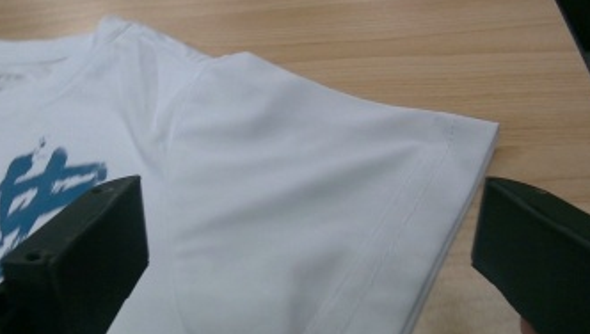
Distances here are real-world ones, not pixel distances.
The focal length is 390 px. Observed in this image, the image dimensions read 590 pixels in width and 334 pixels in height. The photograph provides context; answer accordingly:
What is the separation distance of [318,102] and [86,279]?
0.129 meters

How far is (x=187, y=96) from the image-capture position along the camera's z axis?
19.2cm

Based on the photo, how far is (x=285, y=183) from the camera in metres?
0.154

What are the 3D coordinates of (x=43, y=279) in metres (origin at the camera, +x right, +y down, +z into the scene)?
(-0.040, 0.018, 0.059)

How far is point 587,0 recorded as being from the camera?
1177mm

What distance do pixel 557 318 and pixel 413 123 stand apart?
100mm

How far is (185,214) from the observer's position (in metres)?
0.153

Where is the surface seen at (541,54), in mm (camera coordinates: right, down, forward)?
(108, -50, 174)

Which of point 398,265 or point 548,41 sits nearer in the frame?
point 398,265

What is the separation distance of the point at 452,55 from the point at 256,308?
0.462ft

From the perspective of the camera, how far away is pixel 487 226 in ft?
0.295

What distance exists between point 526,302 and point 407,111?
0.329 ft

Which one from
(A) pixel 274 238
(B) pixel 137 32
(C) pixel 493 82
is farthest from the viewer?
(B) pixel 137 32

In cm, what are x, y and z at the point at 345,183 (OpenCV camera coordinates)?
(1.9, 0.7, 15.0)

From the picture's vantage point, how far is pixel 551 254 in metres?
0.073

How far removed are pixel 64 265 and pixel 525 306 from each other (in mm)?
88

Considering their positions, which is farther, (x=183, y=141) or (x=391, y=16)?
(x=391, y=16)

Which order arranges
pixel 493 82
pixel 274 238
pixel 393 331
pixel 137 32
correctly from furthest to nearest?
pixel 137 32, pixel 493 82, pixel 274 238, pixel 393 331

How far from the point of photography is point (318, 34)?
20.5cm

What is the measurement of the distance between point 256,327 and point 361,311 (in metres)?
0.034

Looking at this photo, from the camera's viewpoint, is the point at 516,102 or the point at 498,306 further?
the point at 516,102

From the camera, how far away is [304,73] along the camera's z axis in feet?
0.623

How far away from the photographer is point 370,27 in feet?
0.663
